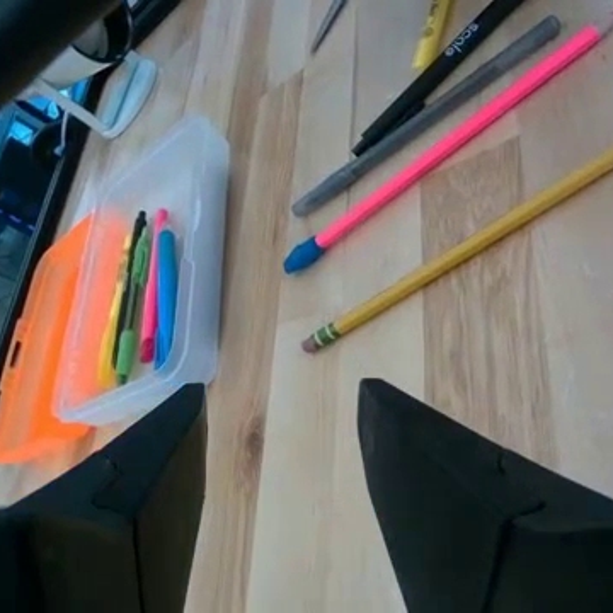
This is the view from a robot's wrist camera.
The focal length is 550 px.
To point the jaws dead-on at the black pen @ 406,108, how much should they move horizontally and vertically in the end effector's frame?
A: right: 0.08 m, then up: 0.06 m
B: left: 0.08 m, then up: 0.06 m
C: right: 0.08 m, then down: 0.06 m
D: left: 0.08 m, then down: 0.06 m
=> A
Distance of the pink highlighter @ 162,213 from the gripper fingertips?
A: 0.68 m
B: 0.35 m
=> B
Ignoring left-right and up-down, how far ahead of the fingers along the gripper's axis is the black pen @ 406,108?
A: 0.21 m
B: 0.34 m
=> A
